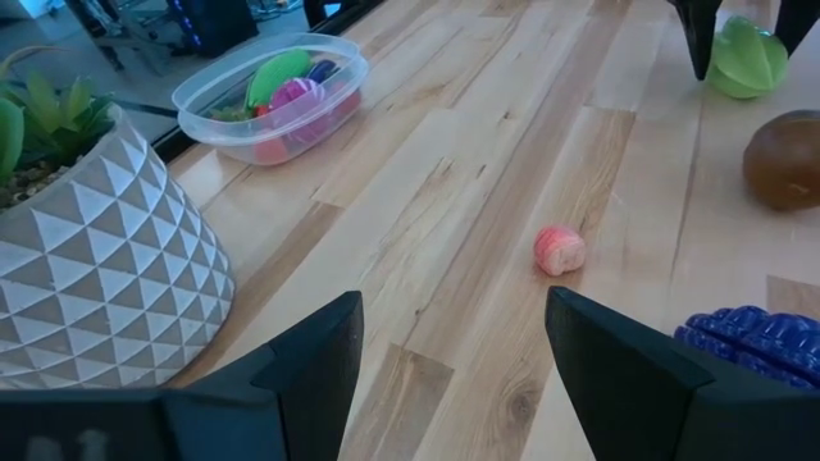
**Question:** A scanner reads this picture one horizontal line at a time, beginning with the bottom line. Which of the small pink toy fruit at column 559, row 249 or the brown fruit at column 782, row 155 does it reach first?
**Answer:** the small pink toy fruit

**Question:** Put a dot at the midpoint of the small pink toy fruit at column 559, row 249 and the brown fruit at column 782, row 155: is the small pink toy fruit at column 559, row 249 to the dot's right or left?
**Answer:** left

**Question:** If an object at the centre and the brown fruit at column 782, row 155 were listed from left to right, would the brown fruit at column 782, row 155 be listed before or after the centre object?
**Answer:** after

